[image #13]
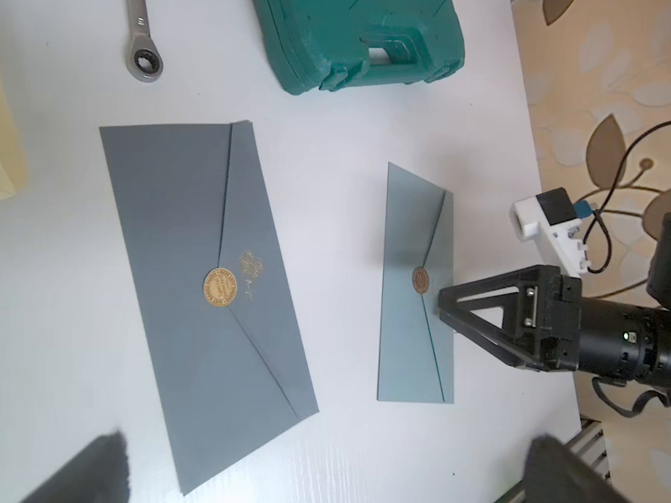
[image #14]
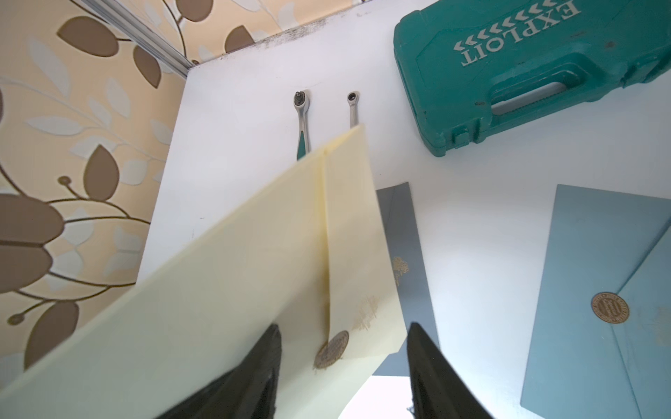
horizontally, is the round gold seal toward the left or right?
right
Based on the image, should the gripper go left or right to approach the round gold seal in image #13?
left
